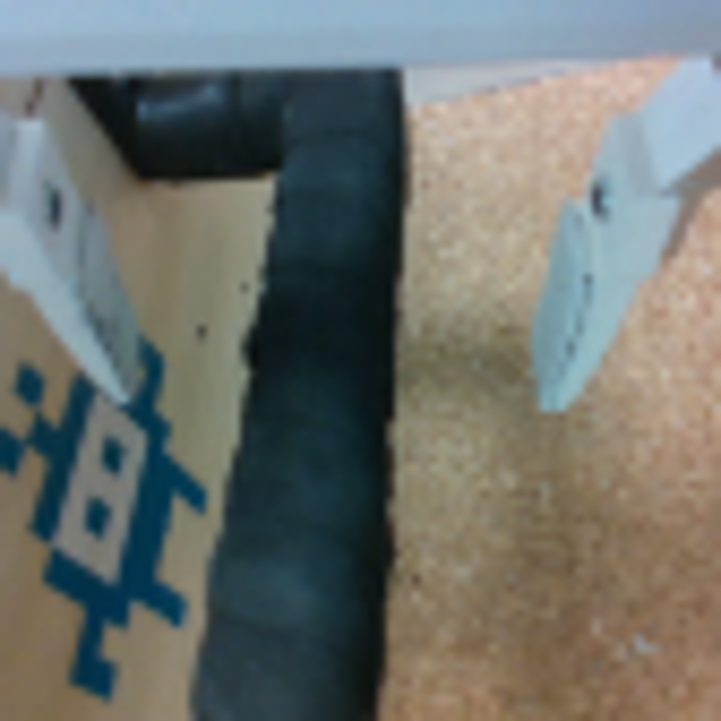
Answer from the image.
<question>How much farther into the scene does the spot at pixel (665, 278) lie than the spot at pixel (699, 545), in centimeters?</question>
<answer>5.5 centimetres</answer>
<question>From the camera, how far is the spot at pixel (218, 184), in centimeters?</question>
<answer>29.9 centimetres</answer>
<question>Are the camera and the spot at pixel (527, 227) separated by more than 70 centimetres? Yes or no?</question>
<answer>no</answer>
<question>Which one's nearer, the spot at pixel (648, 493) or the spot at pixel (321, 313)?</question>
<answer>the spot at pixel (321, 313)</answer>
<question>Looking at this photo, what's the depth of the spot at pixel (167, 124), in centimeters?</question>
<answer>23.9 centimetres</answer>
